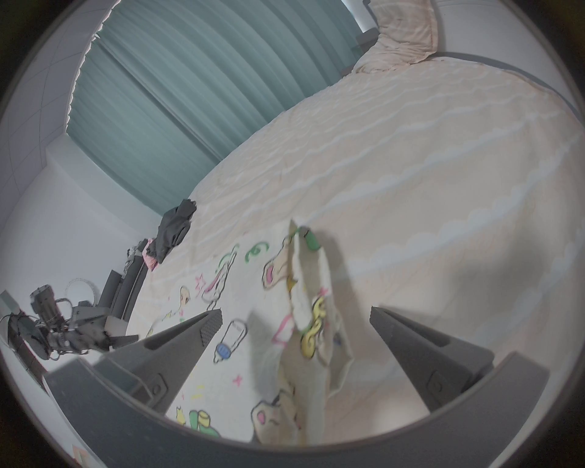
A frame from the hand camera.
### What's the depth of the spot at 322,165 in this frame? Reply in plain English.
I'd estimate 8.8 inches.

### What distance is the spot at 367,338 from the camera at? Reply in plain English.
Somewhere near 3.3 inches.

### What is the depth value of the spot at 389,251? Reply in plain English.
It's 4.2 inches away.

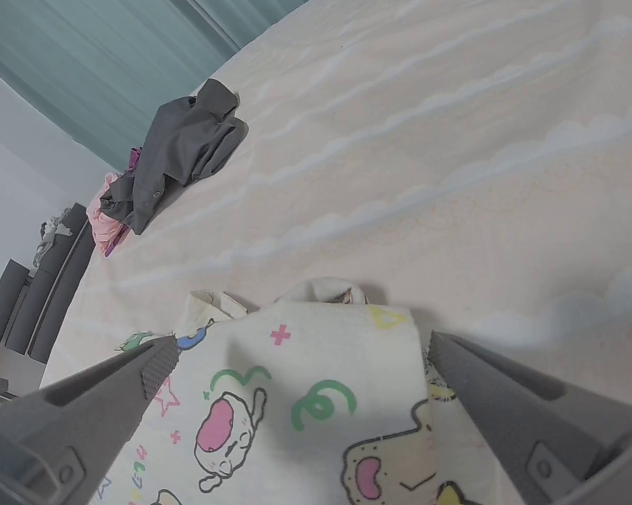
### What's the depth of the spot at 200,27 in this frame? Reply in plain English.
I'd estimate 40.0 inches.

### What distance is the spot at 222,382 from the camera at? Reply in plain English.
Somewhere near 4.3 inches.

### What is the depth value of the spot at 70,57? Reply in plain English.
It's 40.2 inches away.

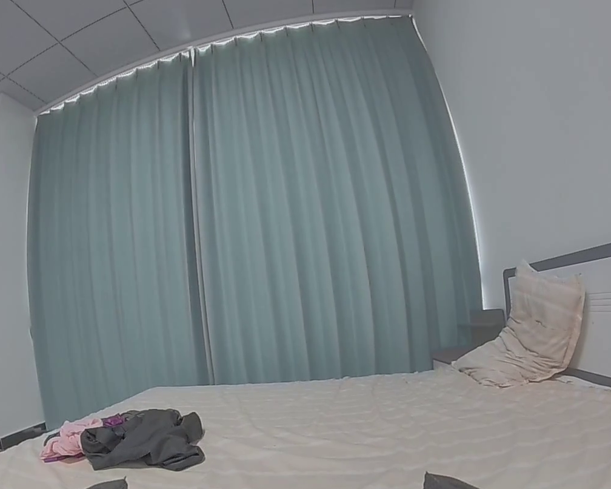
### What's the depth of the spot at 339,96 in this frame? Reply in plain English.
I'd estimate 83.1 inches.

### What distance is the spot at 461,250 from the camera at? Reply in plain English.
Somewhere near 73.3 inches.

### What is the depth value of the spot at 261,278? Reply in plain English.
It's 73.5 inches away.

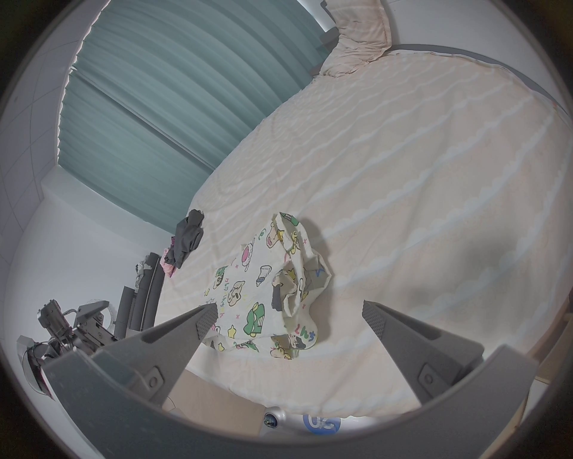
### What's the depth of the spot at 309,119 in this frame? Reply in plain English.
I'd estimate 18.2 inches.

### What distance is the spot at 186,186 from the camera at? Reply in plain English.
Somewhere near 66.8 inches.

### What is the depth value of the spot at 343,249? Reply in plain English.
It's 8.0 inches away.

